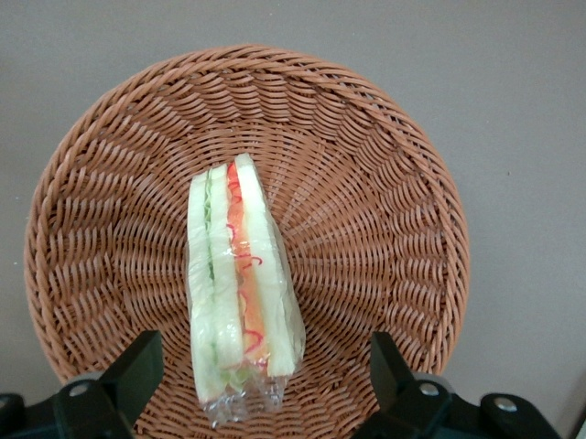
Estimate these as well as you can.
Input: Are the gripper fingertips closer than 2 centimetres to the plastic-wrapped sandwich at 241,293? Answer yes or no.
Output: No
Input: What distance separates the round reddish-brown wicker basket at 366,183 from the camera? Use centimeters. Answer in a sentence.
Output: Looking through the camera, the round reddish-brown wicker basket at 366,183 is about 27.4 centimetres away.
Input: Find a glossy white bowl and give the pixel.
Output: I can't spot any glossy white bowl.
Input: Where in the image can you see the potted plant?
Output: I don't see any potted plant in this image.
